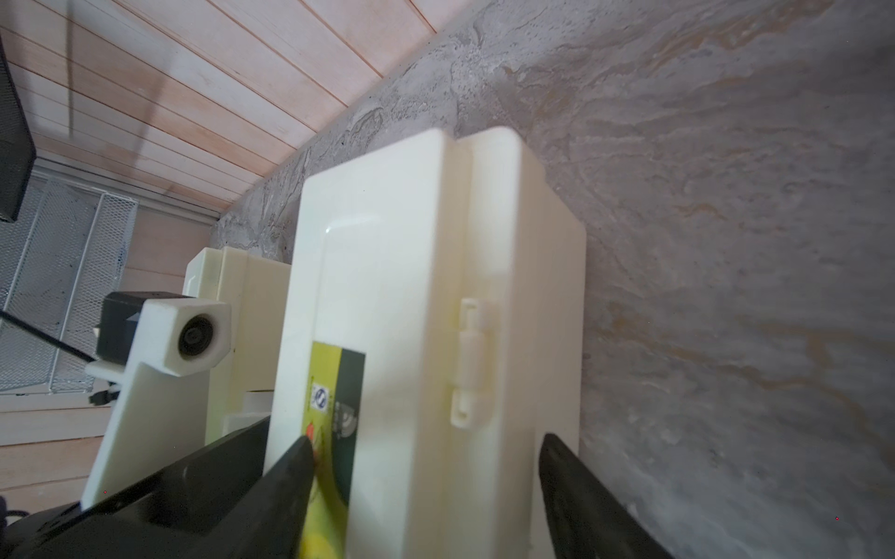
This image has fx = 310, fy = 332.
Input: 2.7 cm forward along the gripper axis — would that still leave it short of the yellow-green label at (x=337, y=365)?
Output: No.
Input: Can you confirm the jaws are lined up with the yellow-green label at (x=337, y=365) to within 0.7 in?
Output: No.
